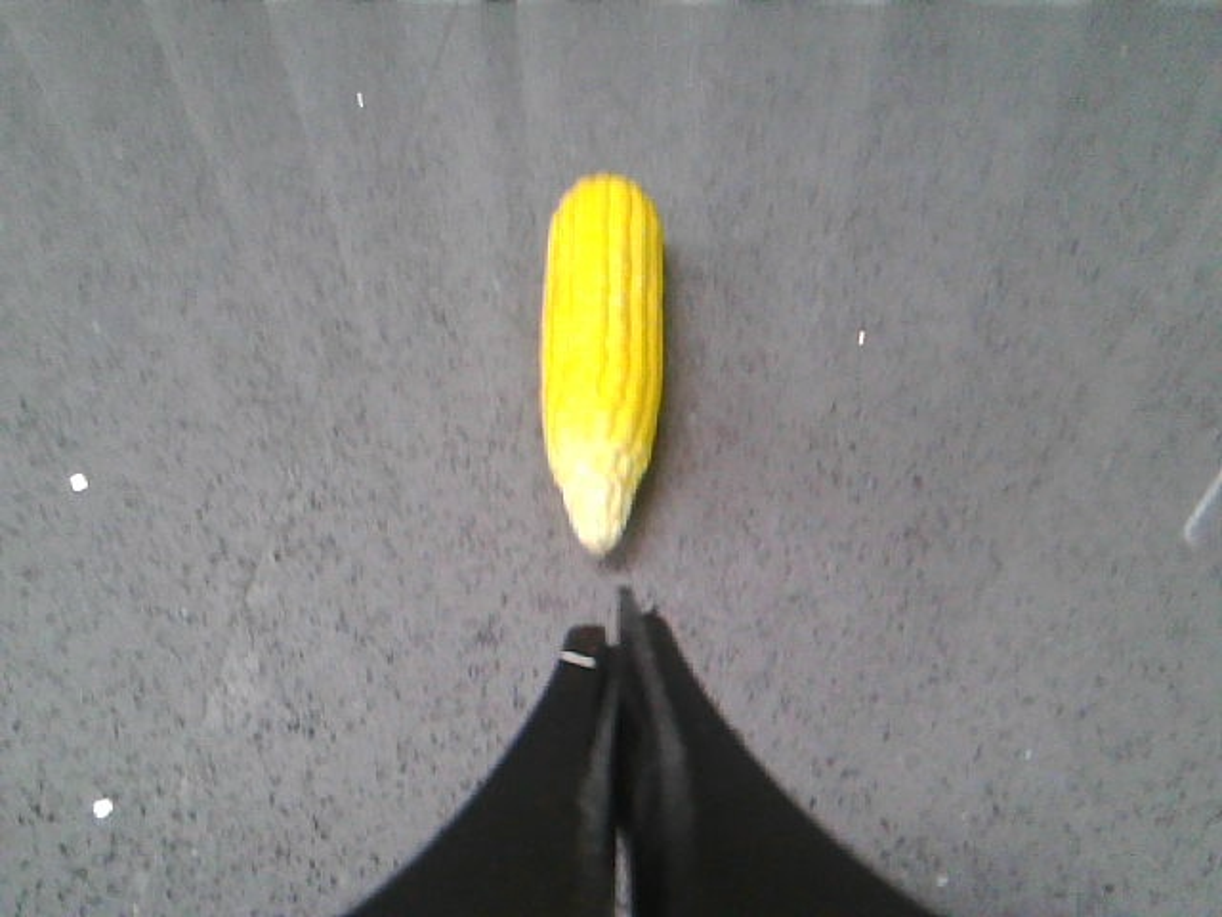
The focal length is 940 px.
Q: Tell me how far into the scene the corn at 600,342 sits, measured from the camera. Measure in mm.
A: 343 mm
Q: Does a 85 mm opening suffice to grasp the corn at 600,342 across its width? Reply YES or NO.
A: YES
